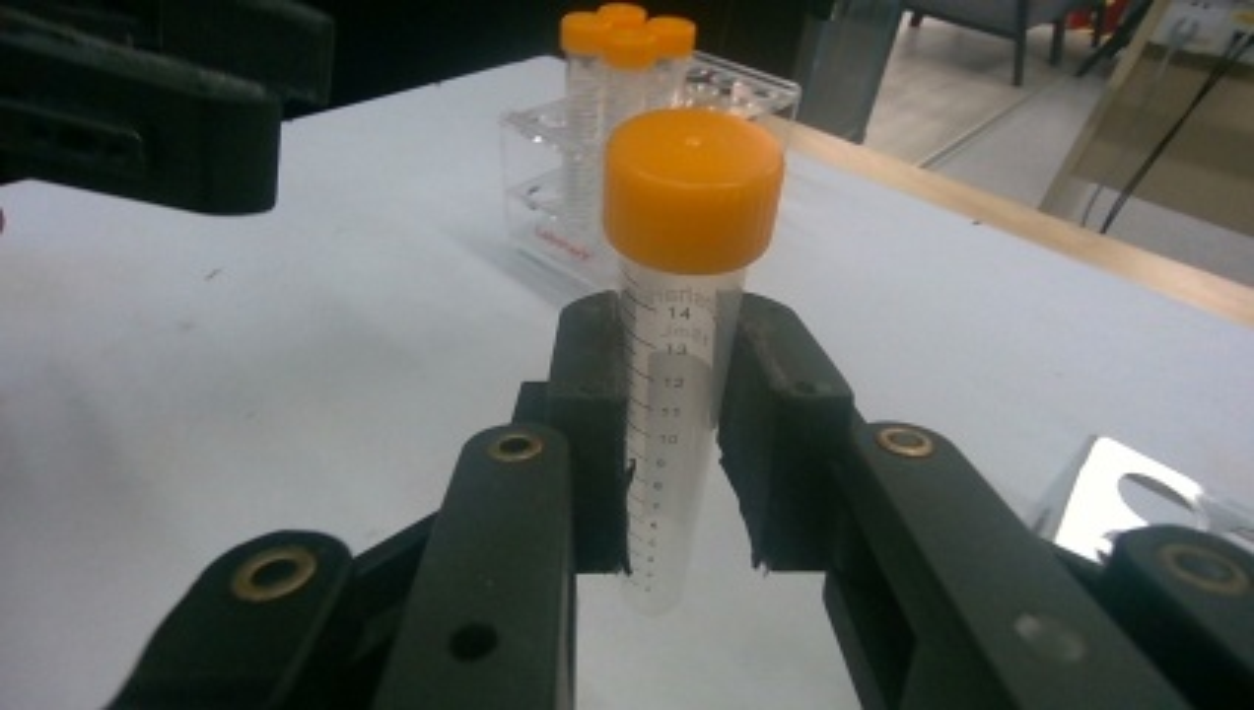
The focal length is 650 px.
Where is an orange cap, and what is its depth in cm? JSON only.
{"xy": [696, 193], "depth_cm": 6.1}
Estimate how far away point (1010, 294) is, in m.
0.35
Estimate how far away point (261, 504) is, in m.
0.22
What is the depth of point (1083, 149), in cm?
130.7
